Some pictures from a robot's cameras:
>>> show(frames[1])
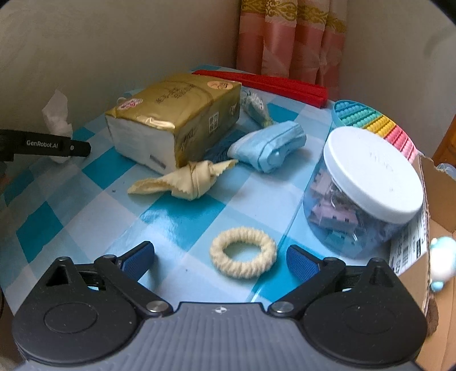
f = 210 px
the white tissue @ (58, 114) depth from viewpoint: 19.4 cm.
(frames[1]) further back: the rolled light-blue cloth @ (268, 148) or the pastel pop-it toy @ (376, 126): The pastel pop-it toy.
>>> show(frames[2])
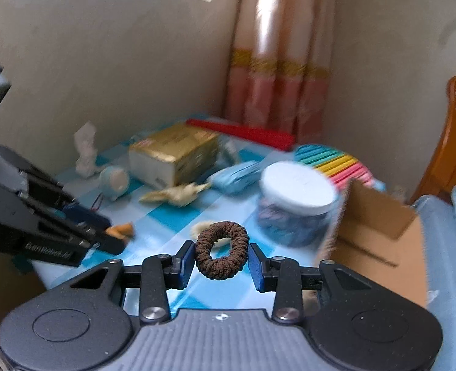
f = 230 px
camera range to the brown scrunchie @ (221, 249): 26.1 cm.
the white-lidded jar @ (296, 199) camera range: 24.8 cm.
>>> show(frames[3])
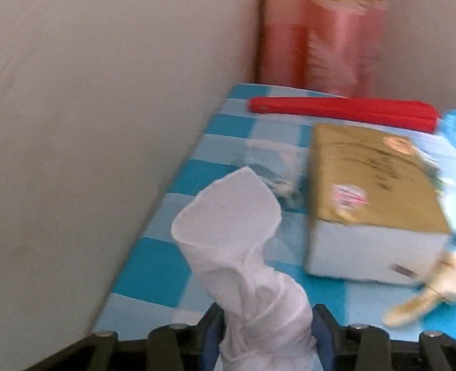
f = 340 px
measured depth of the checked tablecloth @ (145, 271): 24.0 cm.
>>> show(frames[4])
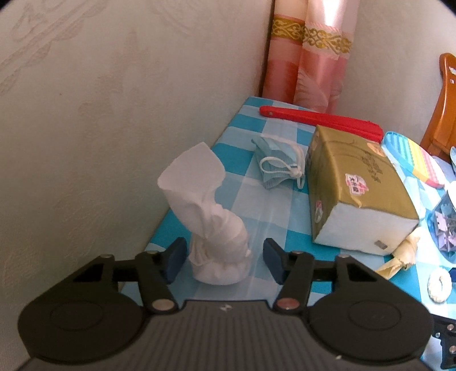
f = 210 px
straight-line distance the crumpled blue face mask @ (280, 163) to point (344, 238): 9.4 cm.
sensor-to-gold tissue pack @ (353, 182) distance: 14.9 cm.
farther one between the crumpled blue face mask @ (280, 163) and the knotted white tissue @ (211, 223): The crumpled blue face mask.
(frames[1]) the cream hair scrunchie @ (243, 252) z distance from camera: 15.8 cm.
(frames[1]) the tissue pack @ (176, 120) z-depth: 16.8 cm.
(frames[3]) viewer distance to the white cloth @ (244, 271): 10.9 cm.
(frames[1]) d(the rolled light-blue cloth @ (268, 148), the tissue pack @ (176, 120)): 8.8 cm.
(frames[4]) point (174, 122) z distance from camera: 16.1 cm.
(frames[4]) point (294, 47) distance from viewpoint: 44.7 cm.
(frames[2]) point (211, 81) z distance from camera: 66.7 cm.
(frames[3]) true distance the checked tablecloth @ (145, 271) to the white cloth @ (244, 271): 15.0 cm.
